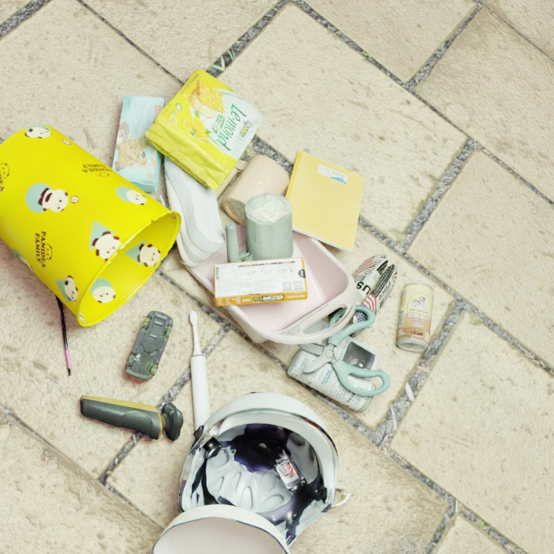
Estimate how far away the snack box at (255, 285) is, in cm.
117.5
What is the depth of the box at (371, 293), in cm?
128.5
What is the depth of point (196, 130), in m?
1.236
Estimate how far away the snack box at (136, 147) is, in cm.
126.2
